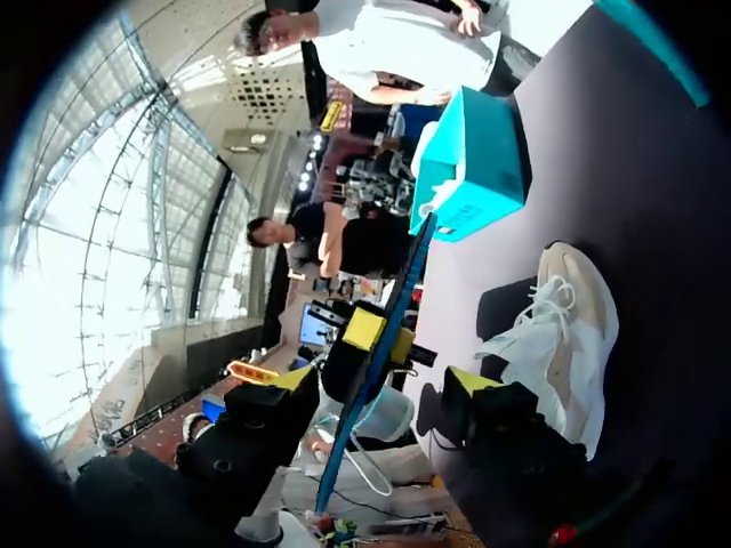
Q1. Tell me if the point at [331, 192] is farther away than the teal cardboard shoebox at [474, 171].
A1. Yes

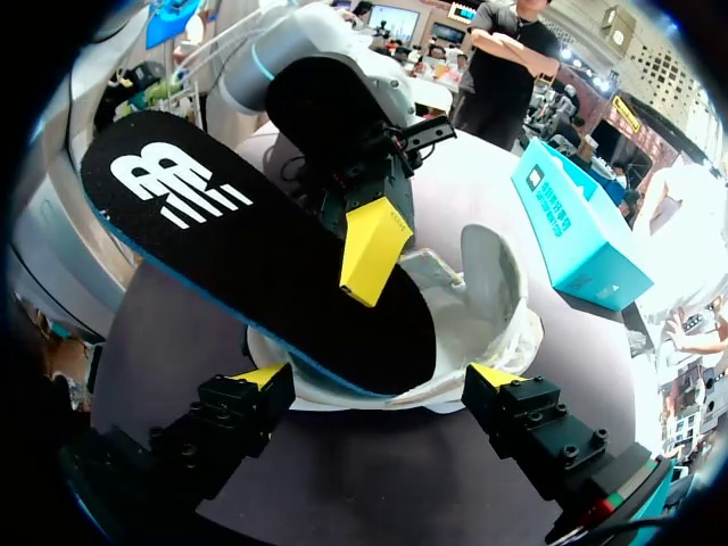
Q2. Tell me if the point at [393, 183] is farther away than the insole at [228, 239].
A2. Yes

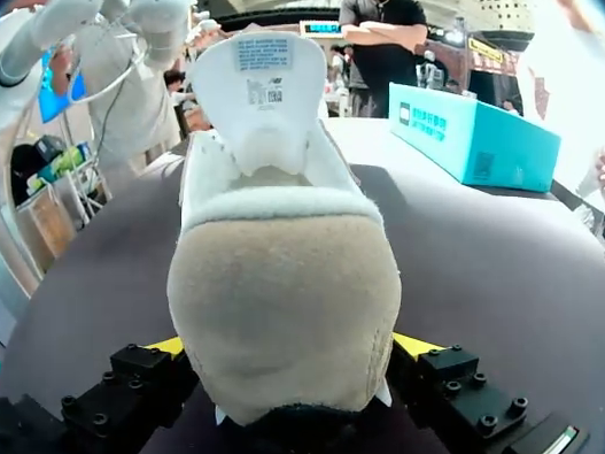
Q3. Tell me if the point at [436, 193] is farther away than the tongue at [260, 79].
A3. Yes

